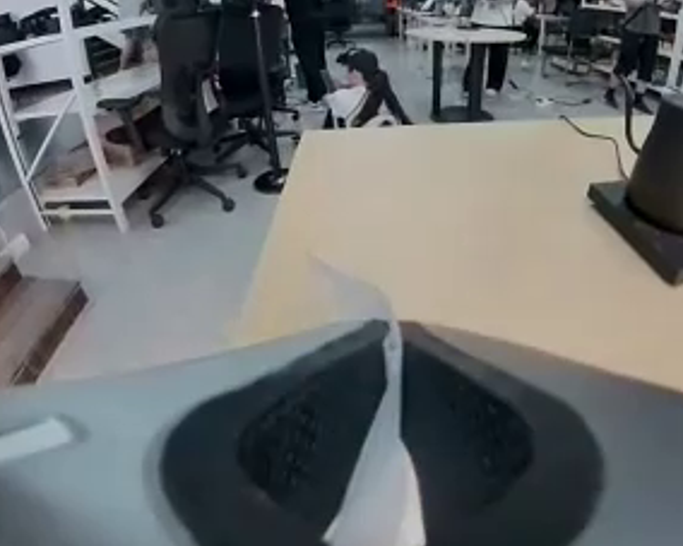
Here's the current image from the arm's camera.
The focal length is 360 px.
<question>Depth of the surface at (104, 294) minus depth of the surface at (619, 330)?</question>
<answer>1.20 meters</answer>
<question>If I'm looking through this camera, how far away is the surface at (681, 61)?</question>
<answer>2.32 meters</answer>
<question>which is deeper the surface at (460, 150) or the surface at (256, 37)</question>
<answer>the surface at (256, 37)</answer>
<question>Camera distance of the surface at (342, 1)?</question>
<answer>3.97 meters</answer>
